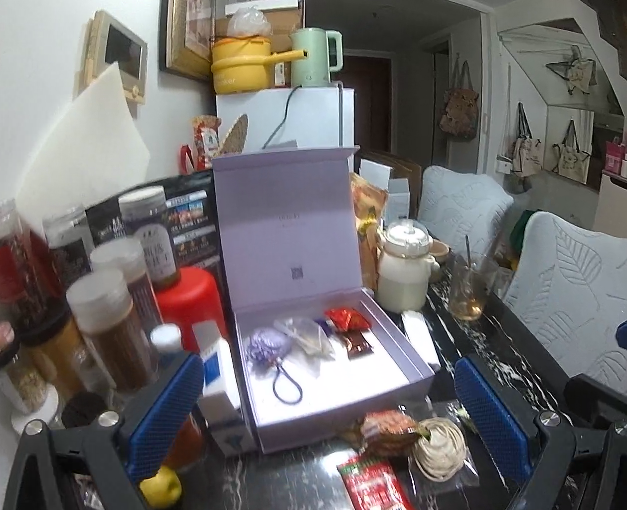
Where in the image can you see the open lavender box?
[328,406]

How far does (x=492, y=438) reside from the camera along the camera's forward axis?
6.9 cm

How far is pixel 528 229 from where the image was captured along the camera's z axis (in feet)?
1.731

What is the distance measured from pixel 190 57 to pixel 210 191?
0.617m

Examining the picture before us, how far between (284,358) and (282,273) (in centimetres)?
13.3

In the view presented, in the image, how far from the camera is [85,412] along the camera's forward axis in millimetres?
215

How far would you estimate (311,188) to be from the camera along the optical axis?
1.605 ft

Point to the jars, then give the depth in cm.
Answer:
(103, 322), 20.0 cm

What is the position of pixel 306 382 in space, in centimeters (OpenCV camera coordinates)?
(-1.0, 17.7, 40.0)

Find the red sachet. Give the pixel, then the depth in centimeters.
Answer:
(385, 501), 22.9 centimeters

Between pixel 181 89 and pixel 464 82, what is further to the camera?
pixel 464 82

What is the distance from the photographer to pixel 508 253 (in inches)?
79.73

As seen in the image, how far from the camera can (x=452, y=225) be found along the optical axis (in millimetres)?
852

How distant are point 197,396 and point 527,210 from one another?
236.5 centimetres

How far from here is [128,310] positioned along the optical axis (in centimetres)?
22.3

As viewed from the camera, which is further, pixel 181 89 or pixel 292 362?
pixel 181 89

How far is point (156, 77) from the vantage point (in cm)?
63.2

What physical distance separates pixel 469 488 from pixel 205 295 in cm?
38.7

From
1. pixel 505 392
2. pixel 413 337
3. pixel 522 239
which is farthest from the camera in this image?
pixel 522 239

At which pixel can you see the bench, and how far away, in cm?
(288, 501), 24.3 cm

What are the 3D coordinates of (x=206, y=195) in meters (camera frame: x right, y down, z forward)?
(-0.165, -0.091, 0.445)
